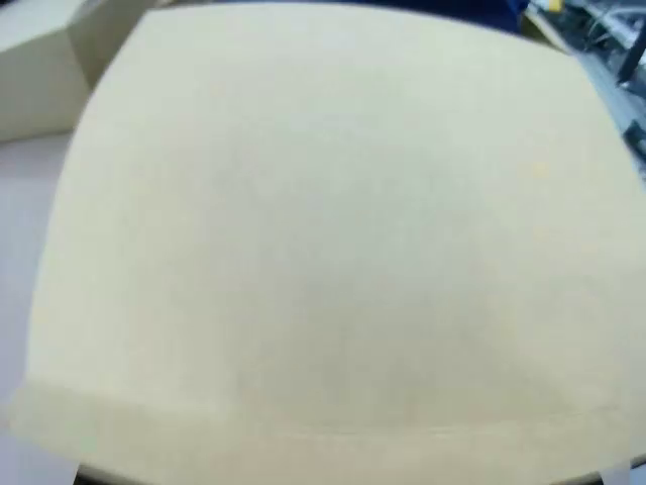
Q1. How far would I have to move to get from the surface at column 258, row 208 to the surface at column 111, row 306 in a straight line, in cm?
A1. 5.9 centimeters or so.

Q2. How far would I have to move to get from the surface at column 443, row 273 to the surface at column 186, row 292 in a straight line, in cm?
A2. 8.2 centimeters or so.

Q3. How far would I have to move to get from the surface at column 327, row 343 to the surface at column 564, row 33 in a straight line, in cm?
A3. 98.2 centimeters or so.

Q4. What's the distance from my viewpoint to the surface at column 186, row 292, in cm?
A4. I'd estimate 10.7 centimeters.

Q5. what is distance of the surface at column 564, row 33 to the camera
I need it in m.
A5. Roughly 0.649 meters from the viewpoint.

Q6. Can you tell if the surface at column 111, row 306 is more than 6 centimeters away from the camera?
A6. Yes

